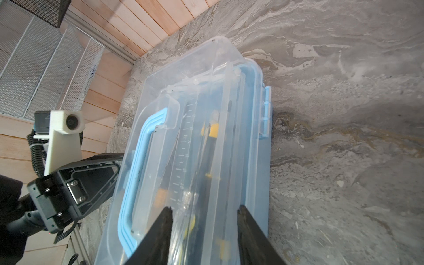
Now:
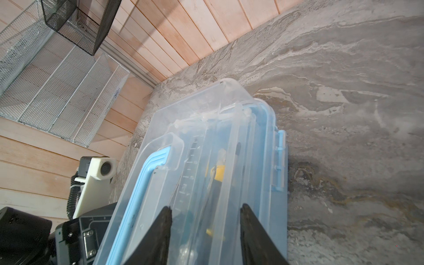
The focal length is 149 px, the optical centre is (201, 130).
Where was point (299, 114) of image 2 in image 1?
[278, 71]
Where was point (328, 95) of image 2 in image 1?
[302, 52]
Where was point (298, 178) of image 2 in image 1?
[277, 126]
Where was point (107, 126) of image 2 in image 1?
[88, 108]
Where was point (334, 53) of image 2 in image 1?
[309, 11]
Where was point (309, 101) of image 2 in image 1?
[287, 59]
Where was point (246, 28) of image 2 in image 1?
out of view
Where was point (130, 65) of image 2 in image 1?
[103, 39]
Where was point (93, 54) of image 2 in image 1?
[58, 26]
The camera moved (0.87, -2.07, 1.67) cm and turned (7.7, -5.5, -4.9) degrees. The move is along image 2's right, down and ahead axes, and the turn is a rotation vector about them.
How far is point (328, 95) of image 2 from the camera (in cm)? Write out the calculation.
In image 1: (302, 52)
Lens distortion: small, but non-square pixels can throw off triangulation
Estimated depth ≈ 18.3 cm
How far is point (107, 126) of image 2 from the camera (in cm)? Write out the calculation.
In image 1: (88, 108)
Lens distortion: small
With the camera's turn undone = (88, 108) rotated by (-7.7, 5.5, 4.9) degrees = (112, 121)
Shift in x = 112 − 107 = 5 px, too small to triangulate
Estimated depth ≈ 67.6 cm
